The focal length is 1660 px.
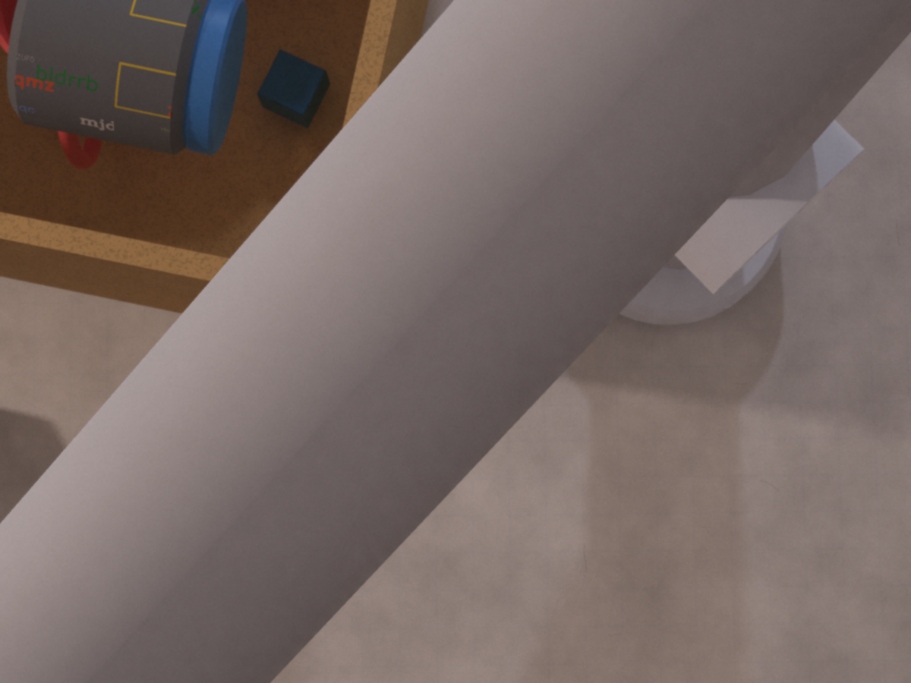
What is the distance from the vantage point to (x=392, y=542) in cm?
39.6

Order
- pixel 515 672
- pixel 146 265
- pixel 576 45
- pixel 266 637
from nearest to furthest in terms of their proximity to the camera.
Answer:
1. pixel 576 45
2. pixel 266 637
3. pixel 146 265
4. pixel 515 672

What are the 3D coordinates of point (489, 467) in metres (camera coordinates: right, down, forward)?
(0.020, 0.073, 0.964)

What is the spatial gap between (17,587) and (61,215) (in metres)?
0.622

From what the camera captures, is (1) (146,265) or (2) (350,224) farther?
(1) (146,265)

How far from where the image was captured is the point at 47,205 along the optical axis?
0.983 m

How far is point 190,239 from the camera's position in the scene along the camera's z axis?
98.0 cm

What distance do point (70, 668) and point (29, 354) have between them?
617mm

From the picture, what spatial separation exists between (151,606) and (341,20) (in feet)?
2.196

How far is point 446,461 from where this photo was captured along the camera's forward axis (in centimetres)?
37.9

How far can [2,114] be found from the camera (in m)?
0.990

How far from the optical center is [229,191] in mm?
983

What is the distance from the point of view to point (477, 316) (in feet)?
1.178

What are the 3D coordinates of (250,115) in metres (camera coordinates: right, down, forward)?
(-0.122, -0.135, 0.989)

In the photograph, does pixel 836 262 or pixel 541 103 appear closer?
pixel 541 103

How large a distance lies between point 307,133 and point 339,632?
29.4 cm

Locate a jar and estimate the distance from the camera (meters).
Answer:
[129,70], 0.793 meters

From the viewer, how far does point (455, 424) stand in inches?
14.68
